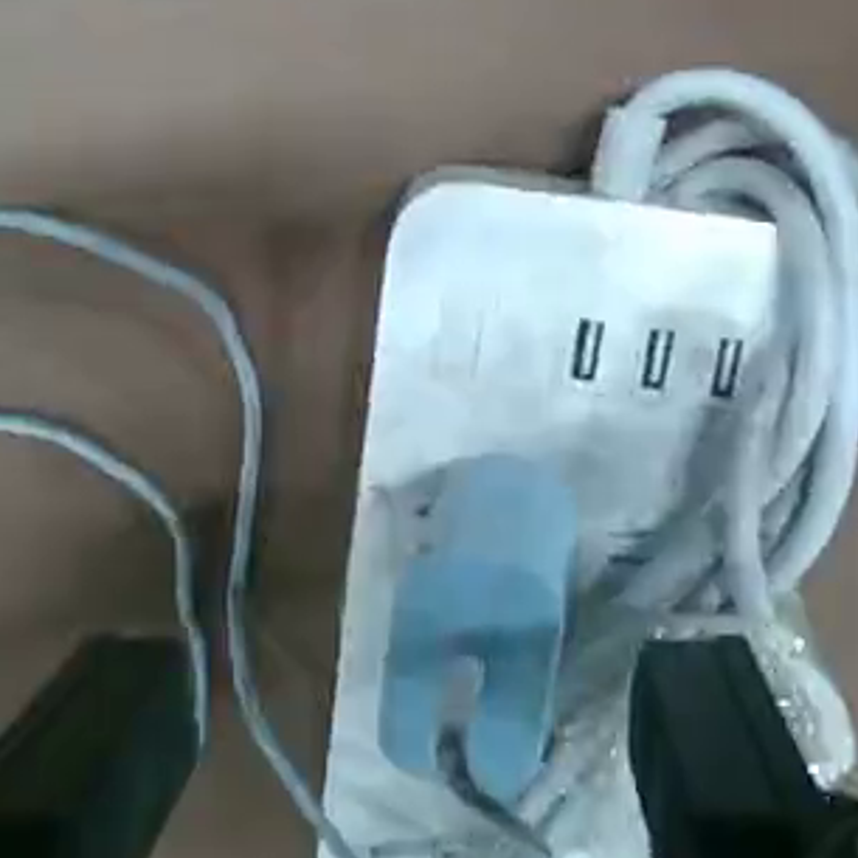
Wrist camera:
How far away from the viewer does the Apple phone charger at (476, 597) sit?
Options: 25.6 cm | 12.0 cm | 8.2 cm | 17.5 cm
17.5 cm
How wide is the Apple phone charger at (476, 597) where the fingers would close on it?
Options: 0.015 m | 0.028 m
0.028 m
